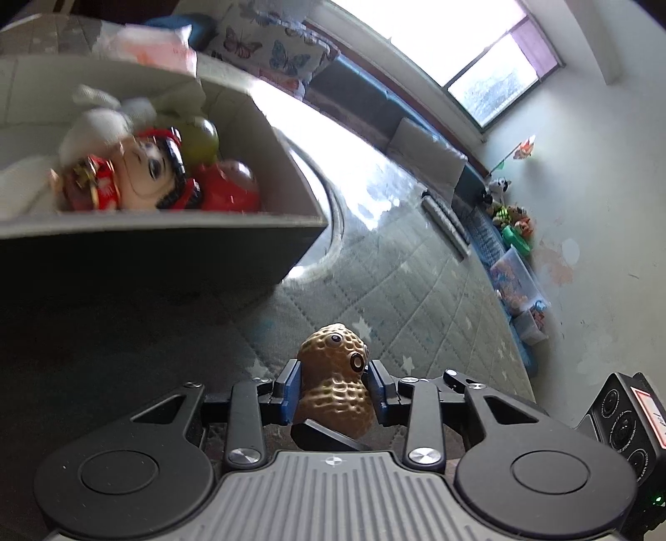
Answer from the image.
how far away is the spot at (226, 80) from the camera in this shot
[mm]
About 402 mm
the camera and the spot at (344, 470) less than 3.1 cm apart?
No
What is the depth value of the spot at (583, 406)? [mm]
About 1341 mm
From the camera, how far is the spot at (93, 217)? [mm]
About 92 mm
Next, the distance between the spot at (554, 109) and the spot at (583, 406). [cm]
About 248.7 cm
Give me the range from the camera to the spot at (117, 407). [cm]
About 11.9 cm
